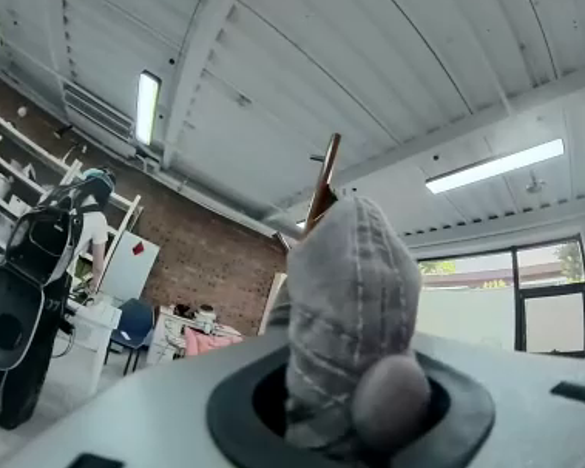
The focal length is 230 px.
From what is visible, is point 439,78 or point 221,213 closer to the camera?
point 439,78

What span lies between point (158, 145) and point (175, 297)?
7.510 ft

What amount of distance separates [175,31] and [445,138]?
2.475m

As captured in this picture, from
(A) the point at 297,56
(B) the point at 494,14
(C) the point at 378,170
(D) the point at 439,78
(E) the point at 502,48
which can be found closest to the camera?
(B) the point at 494,14

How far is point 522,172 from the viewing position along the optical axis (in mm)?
1610

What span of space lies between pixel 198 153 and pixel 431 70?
3098 mm

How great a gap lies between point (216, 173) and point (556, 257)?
511.6 centimetres

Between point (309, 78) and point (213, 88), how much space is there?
39.85 inches

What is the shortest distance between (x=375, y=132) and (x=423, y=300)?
2.863m

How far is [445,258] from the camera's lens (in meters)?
3.282

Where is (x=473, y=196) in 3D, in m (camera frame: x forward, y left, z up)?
(2.248, -2.162, 0.423)

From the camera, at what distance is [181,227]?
3822 mm

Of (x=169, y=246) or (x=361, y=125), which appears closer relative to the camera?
(x=361, y=125)

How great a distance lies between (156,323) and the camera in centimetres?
297.8

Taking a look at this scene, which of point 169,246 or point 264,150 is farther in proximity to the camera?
point 169,246

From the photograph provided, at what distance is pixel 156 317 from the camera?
3174 millimetres

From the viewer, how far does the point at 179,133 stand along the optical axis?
9.505 feet

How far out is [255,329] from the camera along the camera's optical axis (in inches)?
159.07

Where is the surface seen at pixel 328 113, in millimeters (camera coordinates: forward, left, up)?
(1908, -288, 1082)

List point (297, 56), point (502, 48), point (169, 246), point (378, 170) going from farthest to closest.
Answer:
point (169, 246) → point (378, 170) → point (297, 56) → point (502, 48)

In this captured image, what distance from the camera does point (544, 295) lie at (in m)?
1.891

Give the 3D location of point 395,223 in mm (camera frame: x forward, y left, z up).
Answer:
(3430, -1626, 156)

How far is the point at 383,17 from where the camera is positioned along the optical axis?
1.012 meters
